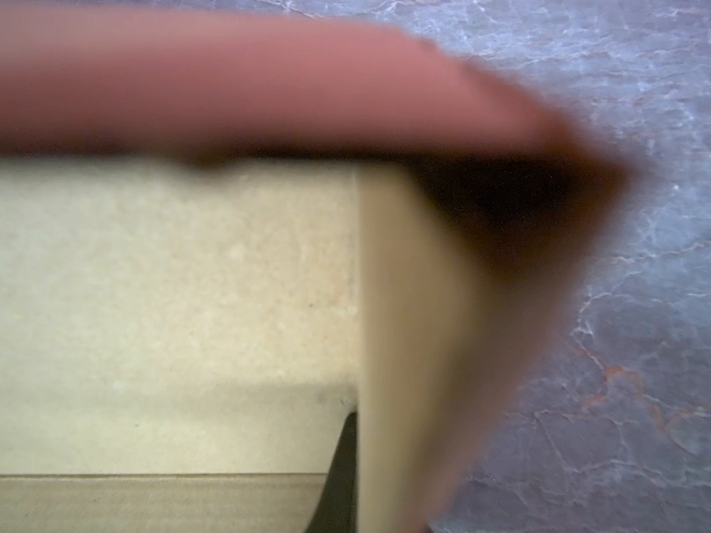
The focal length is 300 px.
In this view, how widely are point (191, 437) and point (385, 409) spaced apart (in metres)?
0.07

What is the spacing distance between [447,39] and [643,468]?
22.9 centimetres

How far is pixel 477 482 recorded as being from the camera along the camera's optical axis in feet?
0.41

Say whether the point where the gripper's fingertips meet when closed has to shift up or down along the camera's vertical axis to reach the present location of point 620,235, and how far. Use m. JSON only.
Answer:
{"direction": "up", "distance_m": 0.063}

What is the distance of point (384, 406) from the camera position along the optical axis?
0.12 metres

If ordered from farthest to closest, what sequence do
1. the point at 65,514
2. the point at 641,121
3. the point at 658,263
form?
the point at 641,121, the point at 658,263, the point at 65,514

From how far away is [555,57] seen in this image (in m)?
0.18

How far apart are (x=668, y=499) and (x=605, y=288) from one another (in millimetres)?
81

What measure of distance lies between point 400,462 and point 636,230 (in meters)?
0.16

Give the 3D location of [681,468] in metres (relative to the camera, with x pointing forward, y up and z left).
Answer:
(0.122, -0.078, -0.134)

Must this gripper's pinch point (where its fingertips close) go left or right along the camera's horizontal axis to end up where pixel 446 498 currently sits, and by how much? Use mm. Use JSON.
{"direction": "right", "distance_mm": 36}

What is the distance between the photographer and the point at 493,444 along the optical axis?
12.7 centimetres

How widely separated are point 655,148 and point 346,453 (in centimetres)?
21.6

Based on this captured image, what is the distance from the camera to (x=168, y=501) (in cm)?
11.4

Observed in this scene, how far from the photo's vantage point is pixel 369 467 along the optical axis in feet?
0.40

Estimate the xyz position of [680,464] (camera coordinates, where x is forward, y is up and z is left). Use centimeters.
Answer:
(12.3, -7.7, -13.5)

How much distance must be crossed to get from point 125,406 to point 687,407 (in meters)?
0.22

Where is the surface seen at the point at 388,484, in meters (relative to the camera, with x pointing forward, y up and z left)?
(0.066, -0.044, -0.007)

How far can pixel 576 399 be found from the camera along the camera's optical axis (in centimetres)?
13.0

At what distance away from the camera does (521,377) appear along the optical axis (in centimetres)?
13.3

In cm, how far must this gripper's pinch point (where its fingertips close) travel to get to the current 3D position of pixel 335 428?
2.6

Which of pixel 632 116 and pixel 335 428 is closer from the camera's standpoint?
pixel 335 428

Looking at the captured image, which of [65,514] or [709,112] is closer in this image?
[65,514]

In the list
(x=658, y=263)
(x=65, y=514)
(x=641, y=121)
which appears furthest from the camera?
(x=641, y=121)

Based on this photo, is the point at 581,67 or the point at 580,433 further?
the point at 581,67

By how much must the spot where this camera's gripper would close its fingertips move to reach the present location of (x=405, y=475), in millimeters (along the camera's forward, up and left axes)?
(29, -32, -20)

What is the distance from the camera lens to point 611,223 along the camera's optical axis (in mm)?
150
